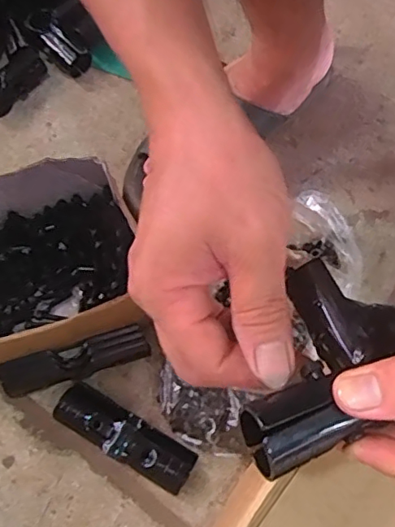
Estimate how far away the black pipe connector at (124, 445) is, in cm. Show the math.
Edges: (61, 395), (189, 477)
Physical size ~ 13.2 cm
Apparent size = sqrt((189 - 61)**2 + (477 - 395)**2) = 152 px
Focal length ~ 550 px
Distance = focal length * physical size / apparent size = 550 * 13.2 / 152 = 47.8 cm
